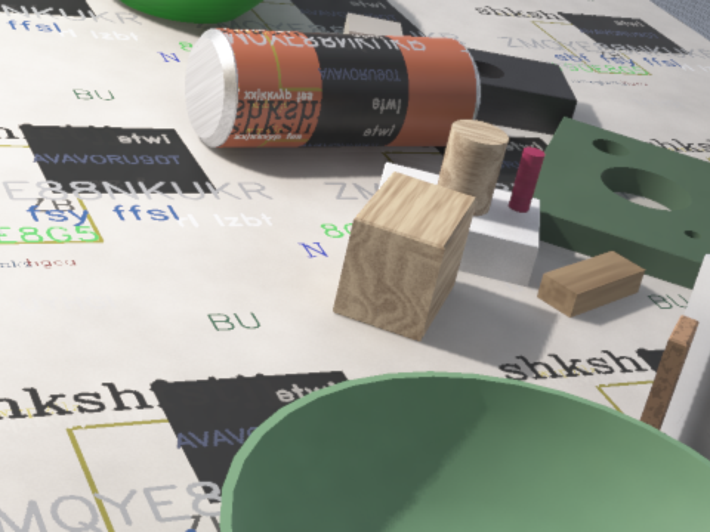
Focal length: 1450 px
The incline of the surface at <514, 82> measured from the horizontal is 1°.
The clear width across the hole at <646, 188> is 4.6 cm.
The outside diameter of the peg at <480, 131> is 2.4 cm.
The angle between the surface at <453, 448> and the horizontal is 42°.
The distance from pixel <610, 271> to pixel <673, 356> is 13.1 cm.
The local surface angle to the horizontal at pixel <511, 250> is 90°.
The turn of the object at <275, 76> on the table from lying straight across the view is 26°.
